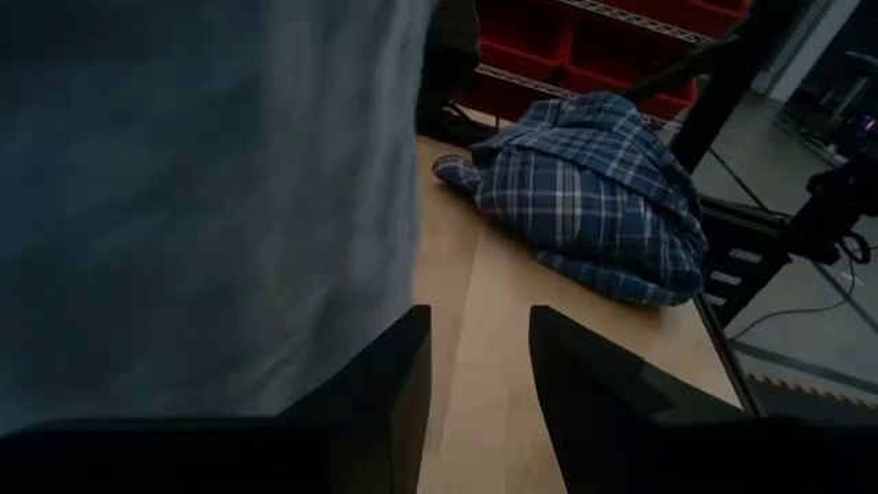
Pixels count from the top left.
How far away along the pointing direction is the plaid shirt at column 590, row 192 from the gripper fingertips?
Approx. 34.1 cm
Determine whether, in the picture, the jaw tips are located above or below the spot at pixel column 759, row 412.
Above
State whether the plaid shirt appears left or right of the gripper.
Right
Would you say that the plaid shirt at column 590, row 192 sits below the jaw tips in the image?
No
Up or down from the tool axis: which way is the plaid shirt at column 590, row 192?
Down
